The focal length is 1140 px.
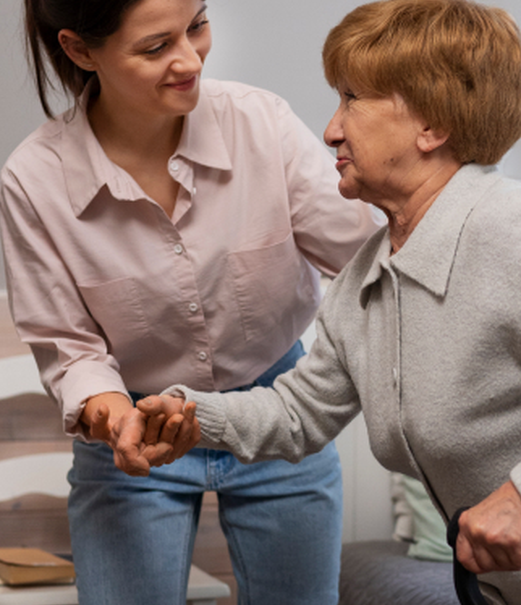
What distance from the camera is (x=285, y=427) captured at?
1320mm

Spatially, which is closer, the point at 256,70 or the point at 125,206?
the point at 125,206

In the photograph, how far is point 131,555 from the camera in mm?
1515

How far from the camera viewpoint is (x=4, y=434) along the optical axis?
2.30m

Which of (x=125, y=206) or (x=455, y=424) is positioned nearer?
(x=455, y=424)

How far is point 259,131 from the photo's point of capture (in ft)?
5.13

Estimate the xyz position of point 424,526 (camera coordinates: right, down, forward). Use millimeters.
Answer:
(299, 408, 2051)

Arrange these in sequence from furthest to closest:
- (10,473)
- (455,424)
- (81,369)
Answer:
(10,473) → (81,369) → (455,424)

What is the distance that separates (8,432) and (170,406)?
3.73ft

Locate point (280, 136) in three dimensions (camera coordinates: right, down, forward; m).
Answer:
(0.03, -0.23, 1.57)

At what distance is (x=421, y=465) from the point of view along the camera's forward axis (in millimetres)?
1178

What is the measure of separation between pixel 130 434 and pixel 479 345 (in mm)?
396

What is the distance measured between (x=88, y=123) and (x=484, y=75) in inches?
23.2

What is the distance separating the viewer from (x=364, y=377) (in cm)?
123

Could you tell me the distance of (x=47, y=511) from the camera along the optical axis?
2.31 m

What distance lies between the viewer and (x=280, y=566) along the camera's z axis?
156 cm

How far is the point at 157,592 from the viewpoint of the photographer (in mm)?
1514

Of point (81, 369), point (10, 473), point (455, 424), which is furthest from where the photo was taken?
point (10, 473)

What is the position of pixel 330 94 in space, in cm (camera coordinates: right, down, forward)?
(14, -42, 236)

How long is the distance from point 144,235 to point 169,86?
0.21m

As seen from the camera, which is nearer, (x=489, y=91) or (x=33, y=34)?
(x=489, y=91)

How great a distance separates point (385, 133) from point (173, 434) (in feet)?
1.29

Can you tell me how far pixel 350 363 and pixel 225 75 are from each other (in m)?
1.17
